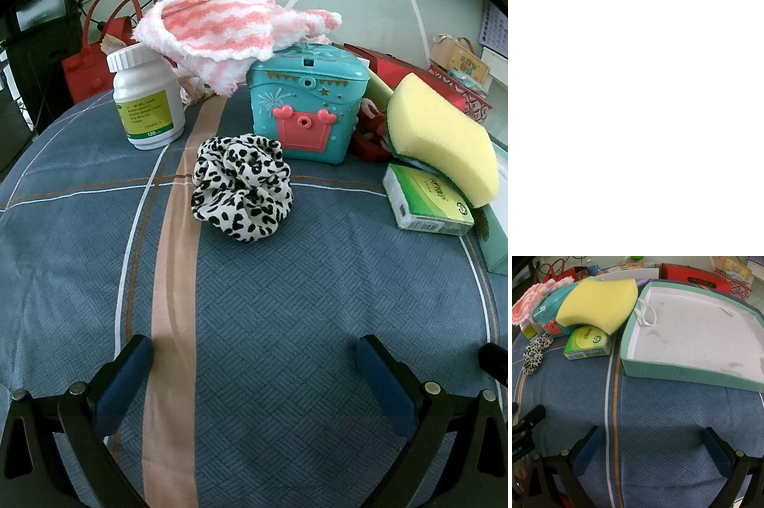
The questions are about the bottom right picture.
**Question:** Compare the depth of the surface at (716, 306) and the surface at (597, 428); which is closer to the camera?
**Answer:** surface at (597, 428)

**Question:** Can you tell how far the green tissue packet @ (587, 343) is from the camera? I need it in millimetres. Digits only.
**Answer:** 129

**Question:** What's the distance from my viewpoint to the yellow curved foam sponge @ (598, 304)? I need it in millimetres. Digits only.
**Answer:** 99

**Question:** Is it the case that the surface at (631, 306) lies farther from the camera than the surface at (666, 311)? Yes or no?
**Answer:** No

